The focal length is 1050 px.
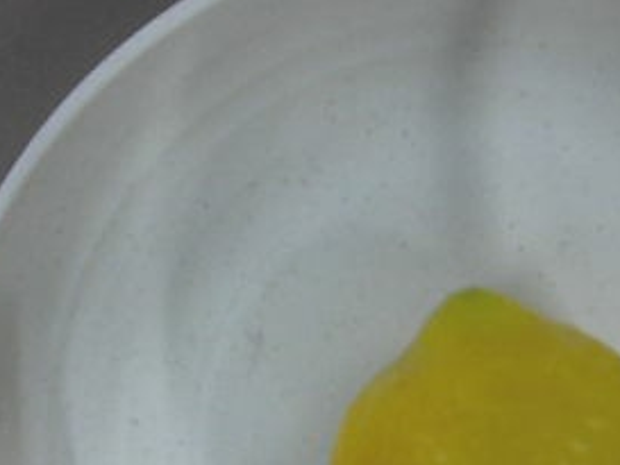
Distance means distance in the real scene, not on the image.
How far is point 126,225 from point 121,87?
0.03 metres

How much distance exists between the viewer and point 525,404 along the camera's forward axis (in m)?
0.14

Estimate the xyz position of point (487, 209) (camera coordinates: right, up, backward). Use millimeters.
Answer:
(32, 4, -186)

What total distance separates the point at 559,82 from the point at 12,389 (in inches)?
4.33

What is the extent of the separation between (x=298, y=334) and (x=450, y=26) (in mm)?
63

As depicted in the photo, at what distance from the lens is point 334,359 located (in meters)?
0.20

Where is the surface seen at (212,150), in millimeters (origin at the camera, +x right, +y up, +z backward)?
(-17, 14, -186)

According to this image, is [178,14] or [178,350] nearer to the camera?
[178,14]

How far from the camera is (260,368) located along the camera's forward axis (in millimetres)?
198

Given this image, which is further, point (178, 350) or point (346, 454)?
point (178, 350)

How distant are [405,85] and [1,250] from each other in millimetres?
73

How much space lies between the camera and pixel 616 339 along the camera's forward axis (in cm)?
18.5

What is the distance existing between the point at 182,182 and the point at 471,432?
0.237 ft

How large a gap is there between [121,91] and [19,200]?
0.080ft

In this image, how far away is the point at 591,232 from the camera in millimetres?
183

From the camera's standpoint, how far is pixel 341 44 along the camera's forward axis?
178 mm

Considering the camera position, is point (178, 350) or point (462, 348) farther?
point (178, 350)

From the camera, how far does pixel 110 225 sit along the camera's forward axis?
0.618 ft

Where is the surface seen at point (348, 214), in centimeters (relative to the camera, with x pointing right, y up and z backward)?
(0.7, 0.3, -19.0)

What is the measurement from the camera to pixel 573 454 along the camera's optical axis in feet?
0.46

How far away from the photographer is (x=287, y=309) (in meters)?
0.20
